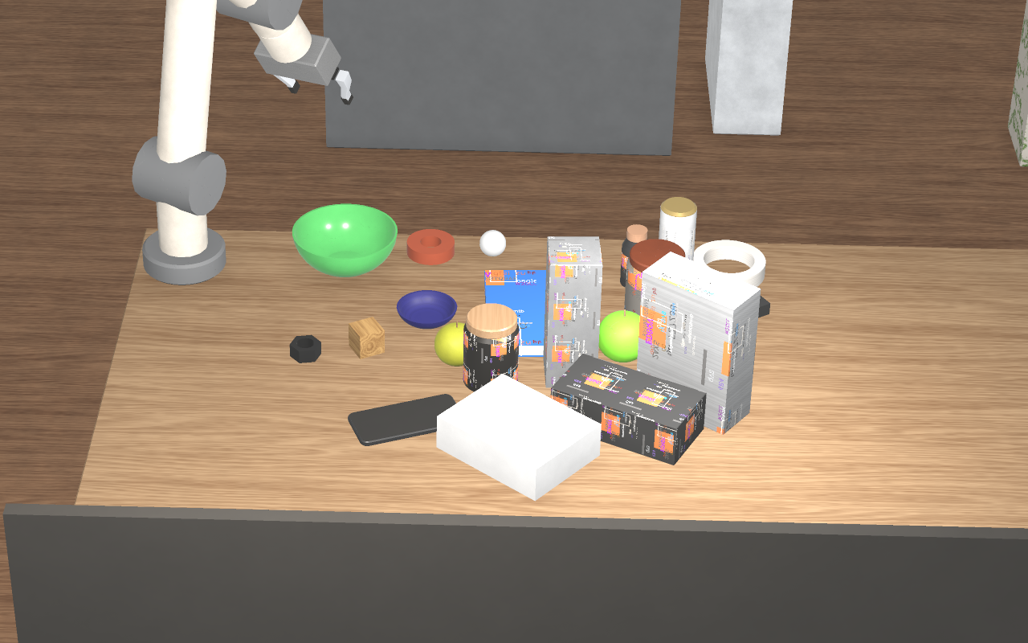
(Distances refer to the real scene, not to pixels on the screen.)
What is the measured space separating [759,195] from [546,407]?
2283 millimetres

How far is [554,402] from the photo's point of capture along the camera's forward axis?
332.5 centimetres

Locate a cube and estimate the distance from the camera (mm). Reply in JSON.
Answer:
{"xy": [366, 337], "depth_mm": 3477}

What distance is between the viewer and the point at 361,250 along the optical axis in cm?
372.0

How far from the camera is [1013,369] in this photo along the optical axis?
11.498ft

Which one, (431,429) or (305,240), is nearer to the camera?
(431,429)

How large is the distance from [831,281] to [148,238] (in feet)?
3.338

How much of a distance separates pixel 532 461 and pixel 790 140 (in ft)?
8.683

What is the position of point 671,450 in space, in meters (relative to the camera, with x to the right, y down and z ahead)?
(0.209, 0.171, 3.289)

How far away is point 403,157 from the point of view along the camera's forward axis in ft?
18.415

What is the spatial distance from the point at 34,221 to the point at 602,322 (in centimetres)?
221.6

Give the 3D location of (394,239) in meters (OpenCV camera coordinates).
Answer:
(-0.176, -0.121, 3.649)

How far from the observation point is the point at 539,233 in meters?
5.355

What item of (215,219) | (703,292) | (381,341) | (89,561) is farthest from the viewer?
(215,219)

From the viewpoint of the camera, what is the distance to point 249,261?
369.8cm

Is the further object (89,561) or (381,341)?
(381,341)

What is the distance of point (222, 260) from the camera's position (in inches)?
144.14

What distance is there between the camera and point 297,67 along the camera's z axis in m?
3.777
